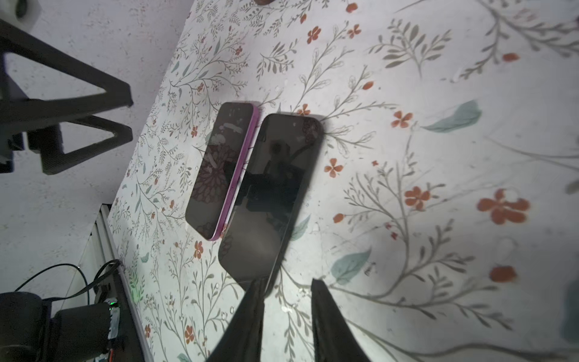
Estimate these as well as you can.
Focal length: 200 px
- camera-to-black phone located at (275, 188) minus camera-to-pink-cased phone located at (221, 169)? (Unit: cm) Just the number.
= -5.1
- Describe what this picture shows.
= A close view of a pale surface printed with leaves and small reddish flowers, where two dark-screened phones rest next to each other near a pale wall, with black gripper parts at the left and bottom edges.
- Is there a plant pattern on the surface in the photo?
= Yes, the surface is decorated with printed stems, leaves and flowers.
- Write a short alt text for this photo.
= Two phones lie side by side on a floral-patterned surface, with black gripper parts at the edges of the view.
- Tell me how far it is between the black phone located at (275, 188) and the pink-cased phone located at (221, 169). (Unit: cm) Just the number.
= 8.4
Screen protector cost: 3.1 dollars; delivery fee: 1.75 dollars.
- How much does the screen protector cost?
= The screen protector costs 3.1 dollars.
